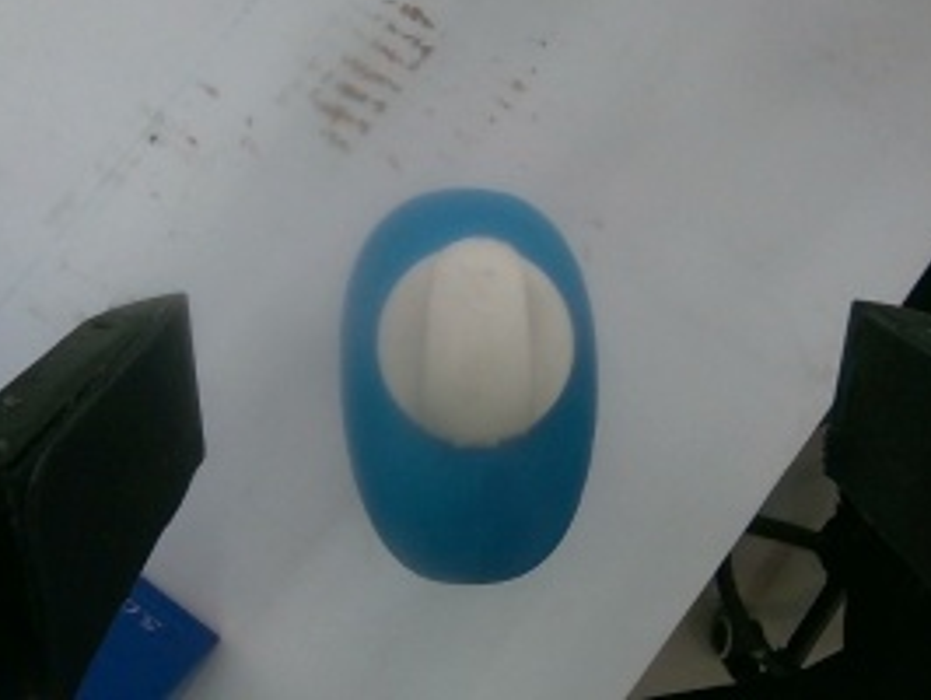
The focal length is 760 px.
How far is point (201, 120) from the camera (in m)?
0.325
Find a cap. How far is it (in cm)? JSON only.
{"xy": [474, 337], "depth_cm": 11.7}
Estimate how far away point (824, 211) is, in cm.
32.1
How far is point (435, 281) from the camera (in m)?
0.120
